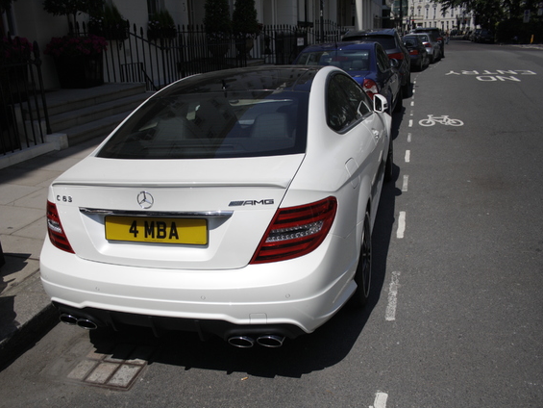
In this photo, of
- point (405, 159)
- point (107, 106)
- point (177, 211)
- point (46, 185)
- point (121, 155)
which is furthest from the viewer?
point (107, 106)

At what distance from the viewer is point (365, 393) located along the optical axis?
2997 millimetres

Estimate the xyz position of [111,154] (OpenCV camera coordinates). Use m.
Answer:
(-1.04, -0.32, 3.48)

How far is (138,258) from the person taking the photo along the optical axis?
9.56 ft

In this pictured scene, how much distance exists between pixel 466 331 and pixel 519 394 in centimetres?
66

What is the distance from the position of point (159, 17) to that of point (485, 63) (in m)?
17.1

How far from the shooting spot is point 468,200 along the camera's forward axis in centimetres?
618

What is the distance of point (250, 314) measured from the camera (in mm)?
2793

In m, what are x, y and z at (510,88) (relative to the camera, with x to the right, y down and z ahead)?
(7.05, -3.41, 15.85)

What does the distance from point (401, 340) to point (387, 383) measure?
483mm

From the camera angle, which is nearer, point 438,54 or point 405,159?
point 405,159

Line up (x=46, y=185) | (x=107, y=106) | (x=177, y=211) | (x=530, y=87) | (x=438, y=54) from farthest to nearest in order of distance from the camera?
(x=438, y=54) → (x=530, y=87) → (x=107, y=106) → (x=46, y=185) → (x=177, y=211)

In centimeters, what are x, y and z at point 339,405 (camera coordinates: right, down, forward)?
(37, 109, 290)

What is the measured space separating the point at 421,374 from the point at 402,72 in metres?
11.1

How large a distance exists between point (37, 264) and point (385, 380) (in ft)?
9.87

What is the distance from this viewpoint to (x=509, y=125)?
10380 millimetres

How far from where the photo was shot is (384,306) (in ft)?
12.9

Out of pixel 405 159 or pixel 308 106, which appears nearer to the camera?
pixel 308 106

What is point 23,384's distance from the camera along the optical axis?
10.5 ft

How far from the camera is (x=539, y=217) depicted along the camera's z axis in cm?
555

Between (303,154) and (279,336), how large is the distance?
3.42 ft

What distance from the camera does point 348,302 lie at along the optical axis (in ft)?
12.4

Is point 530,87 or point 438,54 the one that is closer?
point 530,87
